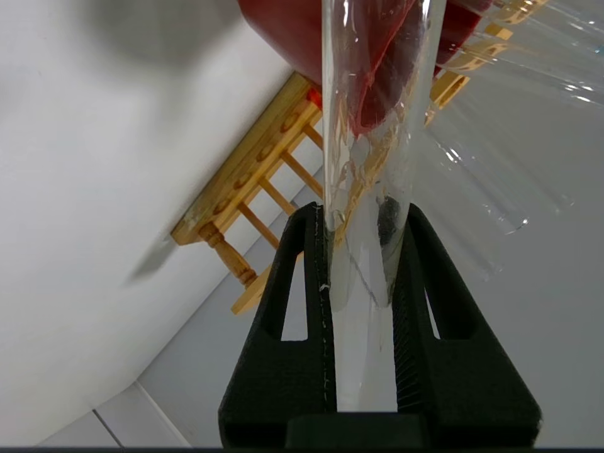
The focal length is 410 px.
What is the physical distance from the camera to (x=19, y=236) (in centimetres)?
21.0

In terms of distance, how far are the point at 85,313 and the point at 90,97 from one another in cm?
21.7

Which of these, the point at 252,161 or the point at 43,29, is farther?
the point at 252,161

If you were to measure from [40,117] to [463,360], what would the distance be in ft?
0.58

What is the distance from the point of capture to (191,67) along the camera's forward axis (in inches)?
8.17

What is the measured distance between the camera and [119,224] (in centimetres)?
27.1

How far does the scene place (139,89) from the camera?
0.19 m

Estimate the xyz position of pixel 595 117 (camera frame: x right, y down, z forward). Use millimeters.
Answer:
(296, -110, 397)

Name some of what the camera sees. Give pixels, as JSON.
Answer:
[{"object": "glass tube", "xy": [372, 125]}]

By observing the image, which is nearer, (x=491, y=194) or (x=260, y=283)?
(x=260, y=283)

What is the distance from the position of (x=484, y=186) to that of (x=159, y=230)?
1.106 ft

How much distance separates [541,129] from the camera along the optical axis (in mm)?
417

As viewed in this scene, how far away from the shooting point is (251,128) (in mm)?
298

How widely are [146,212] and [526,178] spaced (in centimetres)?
37.6

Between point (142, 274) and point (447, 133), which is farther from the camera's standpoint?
point (447, 133)

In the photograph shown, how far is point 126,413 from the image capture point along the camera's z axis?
62.0 centimetres

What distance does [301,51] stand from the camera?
0.492ft

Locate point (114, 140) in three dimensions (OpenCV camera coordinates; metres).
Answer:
(-0.092, -0.042, 0.207)
